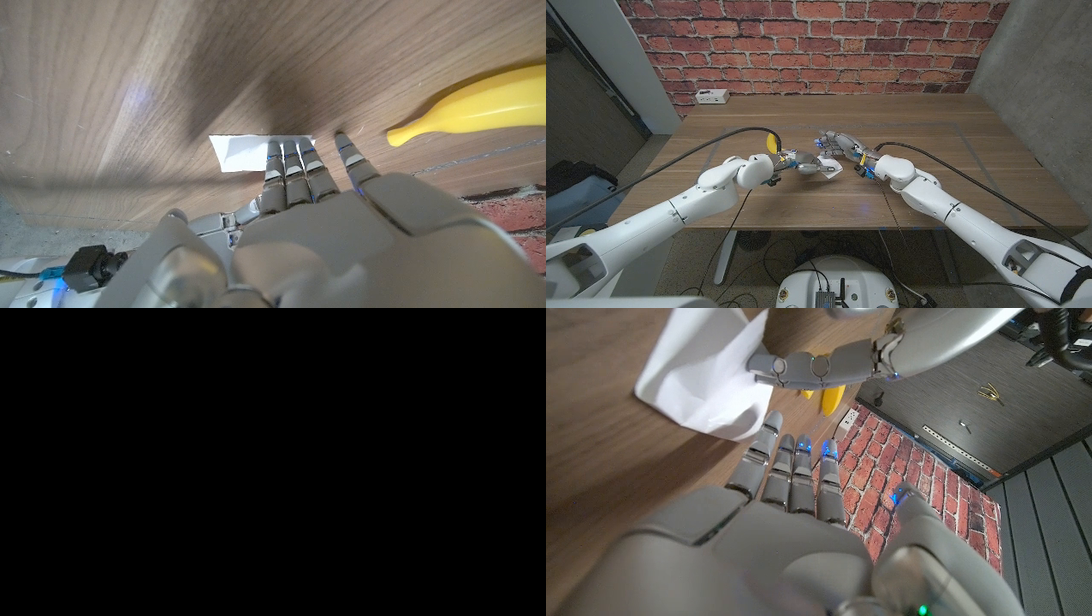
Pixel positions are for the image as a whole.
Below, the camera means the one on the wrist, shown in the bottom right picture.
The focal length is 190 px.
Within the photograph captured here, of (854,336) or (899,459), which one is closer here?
(854,336)

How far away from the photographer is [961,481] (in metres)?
0.94

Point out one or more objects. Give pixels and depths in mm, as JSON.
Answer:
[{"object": "label", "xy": [703, 380], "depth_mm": 120}]

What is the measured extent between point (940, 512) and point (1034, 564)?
43.10 inches

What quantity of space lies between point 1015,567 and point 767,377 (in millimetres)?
1963

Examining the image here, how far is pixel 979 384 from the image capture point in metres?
1.49

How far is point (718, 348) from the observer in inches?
4.69

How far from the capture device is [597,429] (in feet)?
0.29

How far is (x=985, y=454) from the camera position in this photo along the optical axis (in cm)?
172.6

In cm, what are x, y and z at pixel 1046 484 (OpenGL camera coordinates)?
(174.5, -16.7, -142.3)

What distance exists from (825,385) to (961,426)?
2.03 meters

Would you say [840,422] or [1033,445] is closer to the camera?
[840,422]

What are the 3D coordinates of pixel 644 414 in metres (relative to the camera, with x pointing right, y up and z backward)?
(-0.090, 0.022, -0.102)

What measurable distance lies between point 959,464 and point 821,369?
224.0cm

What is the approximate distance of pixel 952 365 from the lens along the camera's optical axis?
150.6 cm

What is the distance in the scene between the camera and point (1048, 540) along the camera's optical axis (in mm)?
1215

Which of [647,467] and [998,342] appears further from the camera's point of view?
[998,342]

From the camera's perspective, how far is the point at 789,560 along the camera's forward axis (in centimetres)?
5.8
